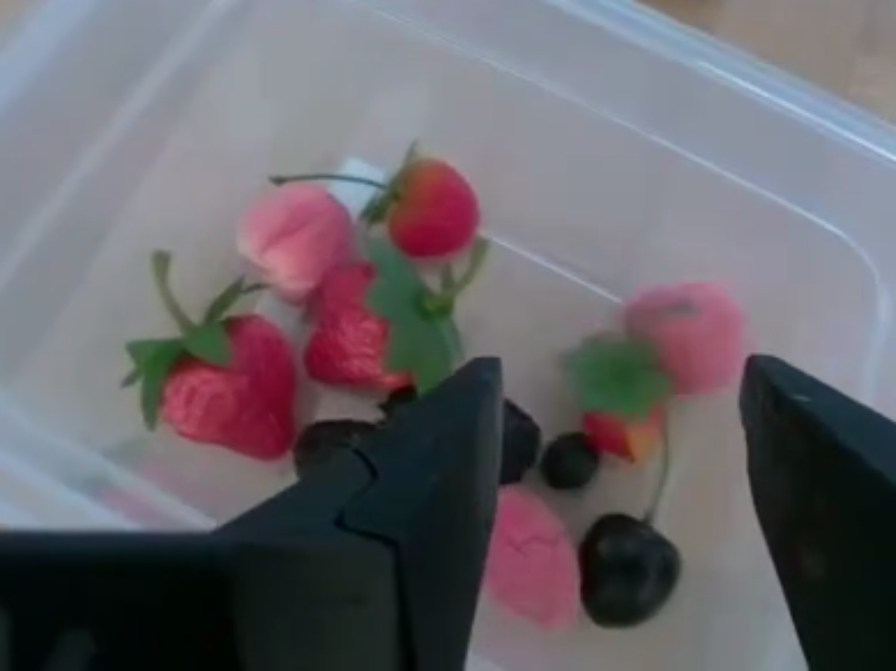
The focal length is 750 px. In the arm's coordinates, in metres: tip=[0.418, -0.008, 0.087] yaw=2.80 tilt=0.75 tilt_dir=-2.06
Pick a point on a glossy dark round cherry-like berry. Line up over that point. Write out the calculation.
Glossy dark round cherry-like berry: at (521, 430)
Going straight down, the gripper lands at: (537, 463)
Gap right in the image ≈ -0.004 m
Gap up in the image ≈ 0.007 m
Image right, in the arm's axes = (cos(yaw), sin(yaw)) = (cos(2.80), sin(2.80)) = (-0.942, 0.335)
Image up, in the arm's axes = (-sin(yaw), cos(yaw)) = (-0.335, -0.942)
Move = gap right × image right + gap up × image up = -0.004 × (-0.942, 0.335) + 0.007 × (-0.335, -0.942) = (0.001, -0.008) m
Goal = tip + move = (0.418, -0.008) + (0.001, -0.008) = (0.419, -0.016) m
Length of the move = √(0.001² + (-0.008)²) = 0.008 m
Lined up before moving (within 0.02 m)? 0.008 < 0.02, so yes
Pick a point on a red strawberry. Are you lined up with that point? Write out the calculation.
Red strawberry: at (348, 340)
Going straight down, the gripper lands at: (537, 463)
Gap right in the image ≈ -0.045 m
Gap up in the image ≈ 0.026 m
Image right, in the arm's axes = (cos(yaw), sin(yaw)) = (cos(2.80), sin(2.80)) = (-0.942, 0.335)
Image up, in the arm's axes = (-sin(yaw), cos(yaw)) = (-0.335, -0.942)
Move = gap right × image right + gap up × image up = -0.045 × (-0.942, 0.335) + 0.026 × (-0.335, -0.942) = (0.034, -0.040) m
Goal = tip + move = (0.418, -0.008) + (0.034, -0.040) = (0.452, -0.048) m
Length of the move = √(0.034² + (-0.040)²) = 0.052 m
Lined up (within 0.02 m)? 0.052 ≥ 0.02, so no
